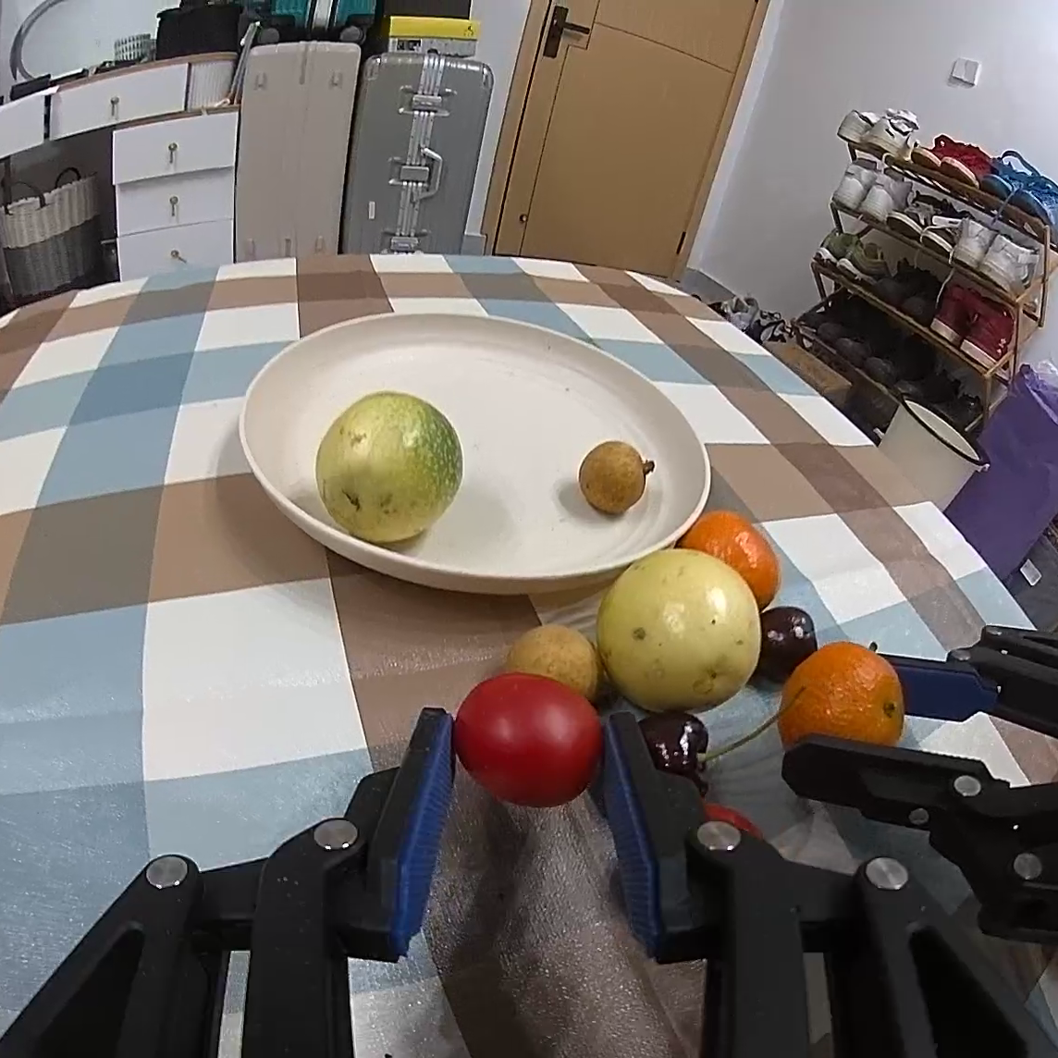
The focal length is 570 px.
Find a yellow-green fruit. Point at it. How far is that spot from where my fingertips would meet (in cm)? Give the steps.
Where the fingertips would meet: at (525, 728), depth ~ 13.1 cm
Yellow-green fruit: at (678, 623), depth ~ 14.8 cm
Forward = object depth - fingertip depth = 14.8 - 13.1 = 1.7 cm
Right of the fingertips ~ 4.1 cm
Down from the fingertips ~ -2.3 cm
Total distance = sqrt(forward**2 + right**2 + down**2) = sqrt(1.7**2 + 4.1**2 + (-2.3)**2) = 5.0 cm
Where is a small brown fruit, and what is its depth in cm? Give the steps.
Position in the image: (611, 477)
Edges: (593, 507), (633, 447)
Span in the image = sqrt((633 - 593)**2 + (507 - 447)**2) = 72 px
Real span ~ 3.0 cm
Distance from the camera = focal length * real span / span in the image = 570 * 3.0 / 72 = 23.8 cm
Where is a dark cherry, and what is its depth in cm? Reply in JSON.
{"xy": [791, 640], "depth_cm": 18.8}
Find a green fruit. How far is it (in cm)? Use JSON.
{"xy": [390, 465], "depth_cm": 17.0}
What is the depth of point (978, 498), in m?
1.055
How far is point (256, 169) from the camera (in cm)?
102.1
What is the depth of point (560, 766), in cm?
11.4
